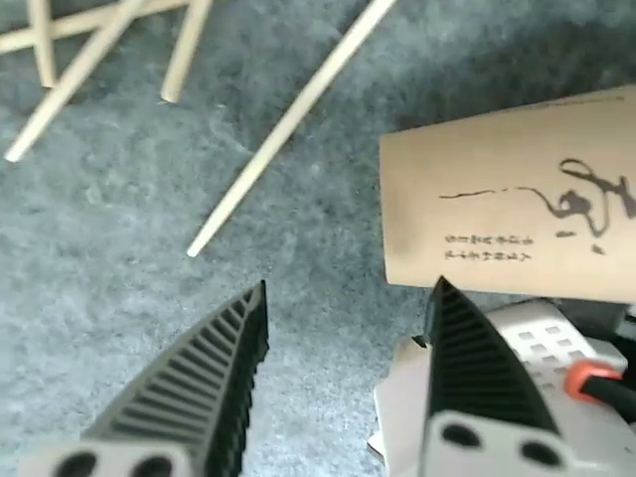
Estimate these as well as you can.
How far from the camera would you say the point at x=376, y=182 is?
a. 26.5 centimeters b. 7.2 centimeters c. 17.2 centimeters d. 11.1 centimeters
c. 17.2 centimeters
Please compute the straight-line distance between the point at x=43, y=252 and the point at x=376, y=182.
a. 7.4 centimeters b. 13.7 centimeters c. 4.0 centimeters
b. 13.7 centimeters
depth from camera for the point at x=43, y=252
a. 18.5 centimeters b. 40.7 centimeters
a. 18.5 centimeters
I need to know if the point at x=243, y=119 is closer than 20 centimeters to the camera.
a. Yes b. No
a. Yes
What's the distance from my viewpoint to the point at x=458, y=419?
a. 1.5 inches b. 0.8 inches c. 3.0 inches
c. 3.0 inches
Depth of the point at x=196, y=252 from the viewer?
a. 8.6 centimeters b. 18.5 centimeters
b. 18.5 centimeters
